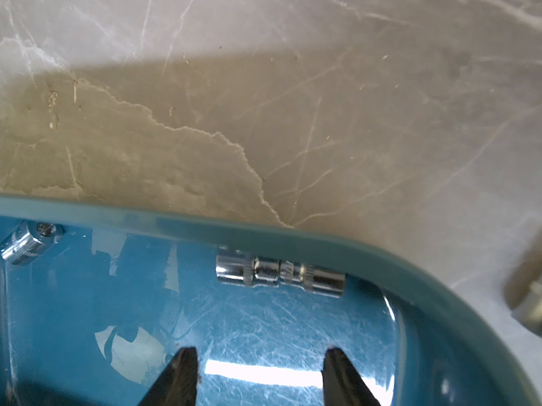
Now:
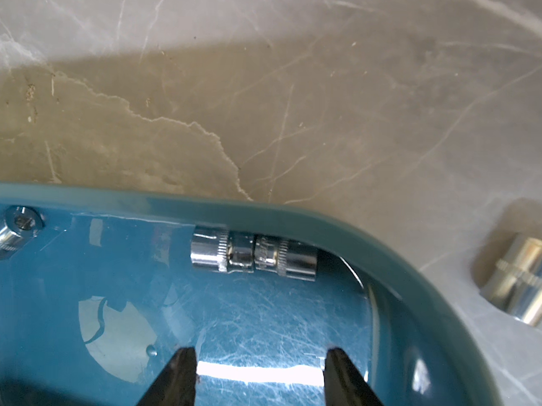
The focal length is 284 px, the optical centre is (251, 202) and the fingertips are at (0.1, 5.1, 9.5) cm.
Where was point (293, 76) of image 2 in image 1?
[321, 88]
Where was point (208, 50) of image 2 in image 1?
[234, 61]
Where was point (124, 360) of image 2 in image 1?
[142, 368]
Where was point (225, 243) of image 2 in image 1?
[251, 258]
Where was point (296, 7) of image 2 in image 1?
[326, 18]
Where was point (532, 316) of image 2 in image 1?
out of view
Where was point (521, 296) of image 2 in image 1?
out of view
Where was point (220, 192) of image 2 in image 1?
[244, 204]
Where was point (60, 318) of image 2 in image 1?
[77, 324]
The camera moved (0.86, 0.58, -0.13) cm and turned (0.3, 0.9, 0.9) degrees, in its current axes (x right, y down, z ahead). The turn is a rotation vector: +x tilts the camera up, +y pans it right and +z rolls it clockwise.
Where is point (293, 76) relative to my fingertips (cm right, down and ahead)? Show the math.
Match in image 1: (321, 88)
Lens distortion: small
With the camera's turn undone = (321, 88) rotated by (-0.3, -0.9, -0.9) degrees = (314, 89)
Disparity in x = 314 - 293 = 21 px
Pixels from centre = 314 - 251 = 63 px
Depth = (focal length * move right - pixels from centre * move ahead) / disparity = (284 * 0.86 - 63 * (-0.13)) / 21 = (244.24 - (-8.19)) / 21 = 252.43 / 21 = 12.0 cm
Right of the camera: about 1.8 cm
Down from the camera: about -5.0 cm
Offset = (right, down, depth) - fingertips = (1.8, -5.0, 12.0) - (0.1, 5.1, 9.5) = (1.7, -10.1, 2.5) cm
Between the fingers? no
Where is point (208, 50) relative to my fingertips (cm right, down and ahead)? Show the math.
Match in image 1: (234, 61)
Lens distortion: small
With the camera's turn undone = (234, 61) rotated by (-0.3, -0.9, -0.9) degrees = (227, 63)
Disparity in x = 227 - 208 = 19 px
Pixels from centre = 227 - 251 = -24 px
Depth = (focal length * move right - pixels from centre * move ahead) / disparity = (284 * 0.86 - (-24) * (-0.13)) / 19 = (244.24 - 3.12) / 19 = 241.12 / 19 = 12.7 cm
Right of the camera: about -1.9 cm
Down from the camera: about -6.3 cm
Offset = (right, down, depth) - fingertips = (-1.9, -6.3, 12.7) - (0.1, 5.1, 9.5) = (-2.0, -11.4, 3.2) cm
Between the fingers? no
